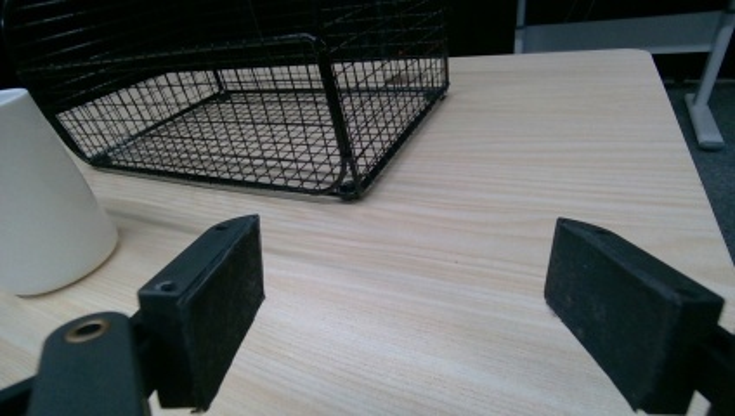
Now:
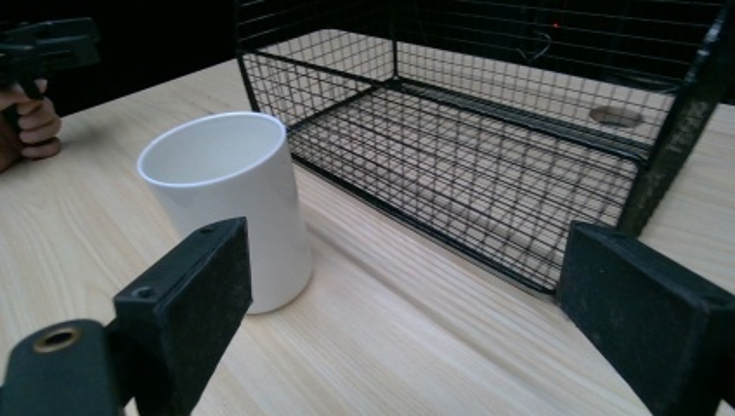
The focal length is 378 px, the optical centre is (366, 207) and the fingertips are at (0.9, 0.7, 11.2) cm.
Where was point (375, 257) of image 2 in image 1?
[185, 217]
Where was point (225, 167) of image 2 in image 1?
out of view
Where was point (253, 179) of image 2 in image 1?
out of view
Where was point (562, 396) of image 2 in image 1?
[336, 258]
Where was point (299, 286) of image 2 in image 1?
[100, 258]
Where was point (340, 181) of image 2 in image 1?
[154, 171]
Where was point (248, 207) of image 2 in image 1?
out of view
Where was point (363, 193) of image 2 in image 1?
[175, 174]
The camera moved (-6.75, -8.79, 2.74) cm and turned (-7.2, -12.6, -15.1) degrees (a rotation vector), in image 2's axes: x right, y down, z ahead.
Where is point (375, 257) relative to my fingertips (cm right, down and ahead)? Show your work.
Match in image 1: (185, 217)
Lens distortion: small
With the camera's turn undone = (185, 217) rotated by (7.2, 12.6, 15.1) degrees = (286, 137)
Parallax in y = 137 - 257 = -120 px
Pixels from centre = 137 - 207 = -70 px
Depth = (focal length · move down - pixels from centre · move ahead) / parallax = (378 · (-8.79) - (-70) · 2.74) / (-120) = (-3322.62 - (-191.8)) / (-120) = -3130.82 / (-120) = 26.1 cm
Right of the camera = (x - centre x) · depth / focal length = (375 - 366) · 26.1 / 378 = 0.6 cm
Down from the camera = (y - centre y) · depth / focal length = (257 - 207) · 26.1 / 378 = 3.5 cm
From the fingertips = (right, down, depth) - fingertips = (0.6, 3.5, 26.1) - (0.9, 0.7, 11.2) = (-0.3, 2.8, 14.9) cm
Between the fingers? no
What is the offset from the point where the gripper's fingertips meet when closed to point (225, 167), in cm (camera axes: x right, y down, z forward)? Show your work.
Match in image 1: out of view, so can't triangulate
Depth ≈ 23.1 cm
Right of the camera = (x - centre x) · depth / focal length = (225 - 366) · 23.1 / 378 = -8.6 cm
Down from the camera = (y - centre y) · depth / focal length = (167 - 207) · 23.1 / 378 = -2.4 cm
From the fingertips = (right, down, depth) - fingertips = (-8.6, -2.4, 23.1) - (0.9, 0.7, 11.2) = (-9.5, -3.1, 11.9) cm
Between the fingers? no
